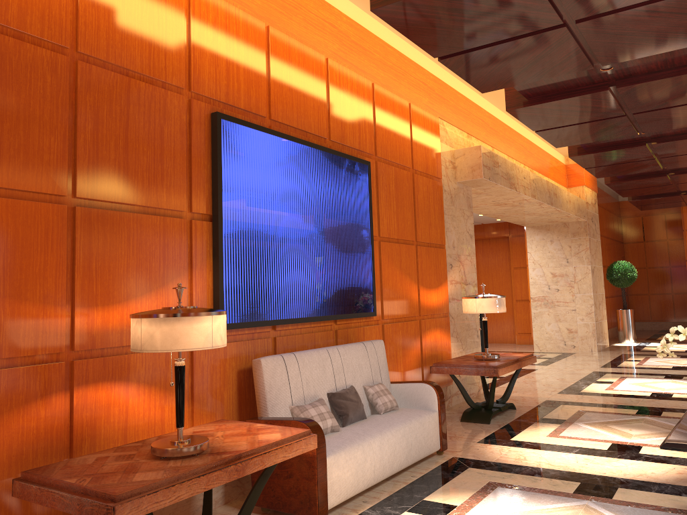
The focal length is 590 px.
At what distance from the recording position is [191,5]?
156 inches

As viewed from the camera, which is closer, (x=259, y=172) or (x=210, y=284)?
(x=210, y=284)

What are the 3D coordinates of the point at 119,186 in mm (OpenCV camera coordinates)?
(-1267, -269, 3357)

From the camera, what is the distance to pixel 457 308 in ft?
24.0

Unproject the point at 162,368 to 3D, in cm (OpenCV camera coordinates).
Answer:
(-107, 79, 349)

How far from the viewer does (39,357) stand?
2.91 metres

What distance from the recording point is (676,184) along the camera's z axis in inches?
467

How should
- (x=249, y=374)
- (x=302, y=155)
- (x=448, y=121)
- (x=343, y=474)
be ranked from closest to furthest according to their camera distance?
(x=343, y=474), (x=249, y=374), (x=302, y=155), (x=448, y=121)

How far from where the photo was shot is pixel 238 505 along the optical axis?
384cm

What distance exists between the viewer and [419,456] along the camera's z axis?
14.7ft

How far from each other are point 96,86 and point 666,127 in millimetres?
6838

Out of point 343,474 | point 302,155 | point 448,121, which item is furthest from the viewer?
point 448,121

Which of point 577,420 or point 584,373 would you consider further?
point 584,373

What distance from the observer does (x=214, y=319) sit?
9.14ft

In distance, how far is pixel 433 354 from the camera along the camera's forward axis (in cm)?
655

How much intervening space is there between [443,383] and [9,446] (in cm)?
482

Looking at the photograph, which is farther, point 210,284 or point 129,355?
point 210,284

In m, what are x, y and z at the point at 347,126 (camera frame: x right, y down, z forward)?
(0.03, -0.99, 5.45)

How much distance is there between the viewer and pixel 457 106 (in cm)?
787

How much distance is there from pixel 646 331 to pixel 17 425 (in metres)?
18.0

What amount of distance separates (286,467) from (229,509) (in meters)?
0.56

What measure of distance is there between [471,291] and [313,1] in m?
4.23

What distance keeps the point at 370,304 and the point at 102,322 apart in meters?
2.71
